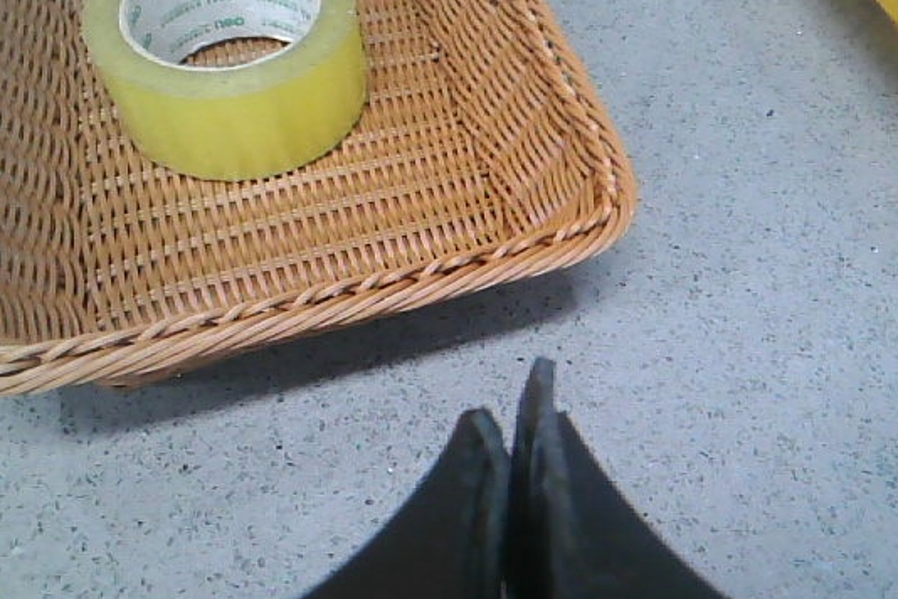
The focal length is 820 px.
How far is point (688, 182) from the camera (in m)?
0.40
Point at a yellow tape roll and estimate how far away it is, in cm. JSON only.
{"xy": [264, 116], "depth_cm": 33.7}
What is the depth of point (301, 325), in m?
0.26
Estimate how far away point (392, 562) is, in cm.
7.8
